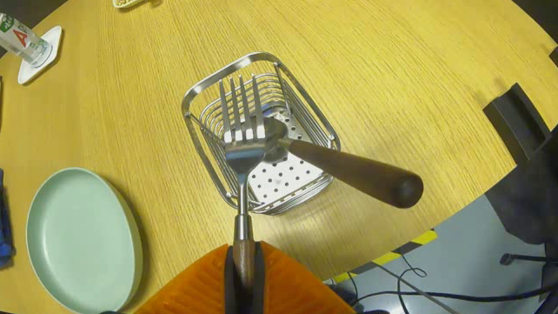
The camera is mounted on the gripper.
So how far away from us is the plate at (83, 243) in this picture, in millimetres? Use a full sentence.
The estimated depth of the plate at (83, 243) from the camera is 256 mm.

which is deeper the counter at (380, 38) or point (120, 84)
Use a full sentence.
As for the counter at (380, 38) and point (120, 84), the farther away is point (120, 84).

Judging from the image, how far is the counter at (380, 38) from the plate at (83, 243), in millimetres? Use a full sentence.
A string stretched from the counter at (380, 38) to the plate at (83, 243) would measure 425 mm.

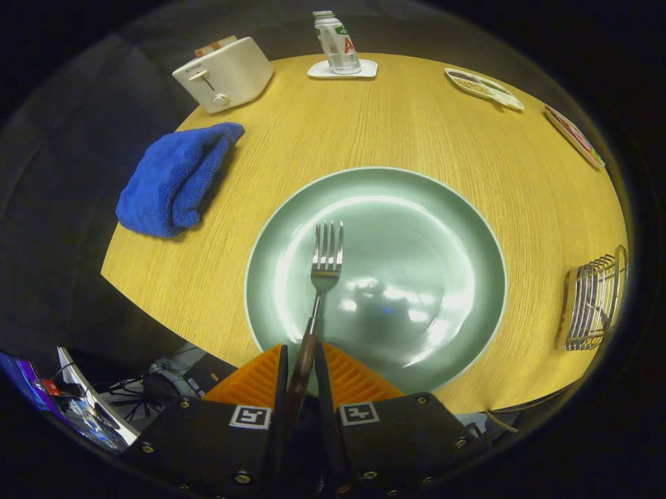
So how far away from us is point (348, 107) in this picture, in millimetres? Use a full sentence.
The estimated depth of point (348, 107) from the camera is 272 mm.

which is deeper the green plate at (461, 229) or the blue towel at (177, 180)
Use a full sentence.
As for the green plate at (461, 229) and the blue towel at (177, 180), the farther away is the blue towel.

Judging from the image, how far is the green plate at (461, 229) from the blue towel at (177, 180), in millimetres? Use a full sentence.
A string stretched from the green plate at (461, 229) to the blue towel at (177, 180) would measure 273 mm.

